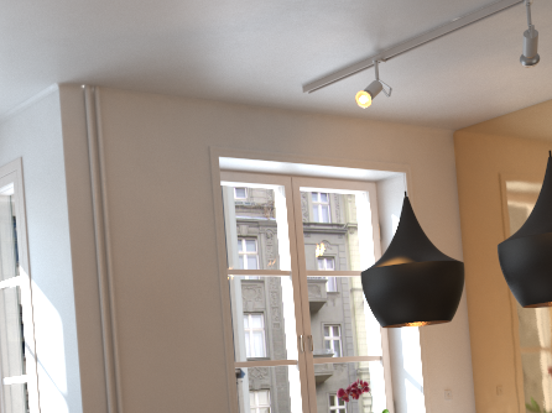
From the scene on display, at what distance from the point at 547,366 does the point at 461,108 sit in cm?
162

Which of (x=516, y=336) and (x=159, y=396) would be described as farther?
(x=516, y=336)

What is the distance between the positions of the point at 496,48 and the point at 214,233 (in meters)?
1.69

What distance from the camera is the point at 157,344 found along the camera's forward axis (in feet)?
18.2

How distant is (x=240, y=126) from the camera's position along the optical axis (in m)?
6.18

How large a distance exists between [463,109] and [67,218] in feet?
8.55

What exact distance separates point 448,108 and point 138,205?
2087 mm

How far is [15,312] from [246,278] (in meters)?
30.6

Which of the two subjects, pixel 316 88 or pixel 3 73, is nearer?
pixel 3 73

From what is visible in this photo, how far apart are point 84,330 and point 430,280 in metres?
1.87

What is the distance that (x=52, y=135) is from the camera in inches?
218

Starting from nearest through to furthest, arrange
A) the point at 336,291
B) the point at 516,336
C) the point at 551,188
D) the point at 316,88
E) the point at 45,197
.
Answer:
1. the point at 551,188
2. the point at 45,197
3. the point at 316,88
4. the point at 516,336
5. the point at 336,291

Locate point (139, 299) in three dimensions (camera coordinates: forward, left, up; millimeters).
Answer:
(5539, 695, -470)

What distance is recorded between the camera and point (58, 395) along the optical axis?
540 centimetres

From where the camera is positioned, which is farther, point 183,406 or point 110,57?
point 183,406

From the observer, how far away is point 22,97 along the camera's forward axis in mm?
5648

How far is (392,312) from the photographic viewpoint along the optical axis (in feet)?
14.2

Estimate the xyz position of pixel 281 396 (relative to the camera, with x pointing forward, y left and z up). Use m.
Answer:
(59.57, -0.34, -10.37)

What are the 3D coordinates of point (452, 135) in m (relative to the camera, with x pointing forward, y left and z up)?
(7.28, -1.12, 0.44)

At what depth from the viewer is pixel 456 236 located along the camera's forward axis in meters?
7.14

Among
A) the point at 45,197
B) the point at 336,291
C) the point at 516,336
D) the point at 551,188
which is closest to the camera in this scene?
the point at 551,188

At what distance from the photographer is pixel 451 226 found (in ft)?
23.4

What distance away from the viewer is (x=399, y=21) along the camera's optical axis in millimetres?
5112
